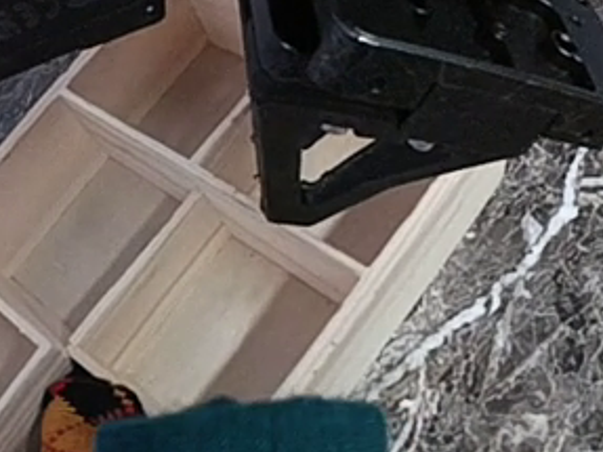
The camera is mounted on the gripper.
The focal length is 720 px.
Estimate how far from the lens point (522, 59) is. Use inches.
Approximately 4.6 in
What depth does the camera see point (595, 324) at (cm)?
Approximately 25.1 cm
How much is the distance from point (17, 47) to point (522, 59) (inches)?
Approximately 3.7 in
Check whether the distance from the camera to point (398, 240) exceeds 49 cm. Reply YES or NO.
NO
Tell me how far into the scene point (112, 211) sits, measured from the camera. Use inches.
Approximately 12.1 in
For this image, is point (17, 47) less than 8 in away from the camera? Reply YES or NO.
YES
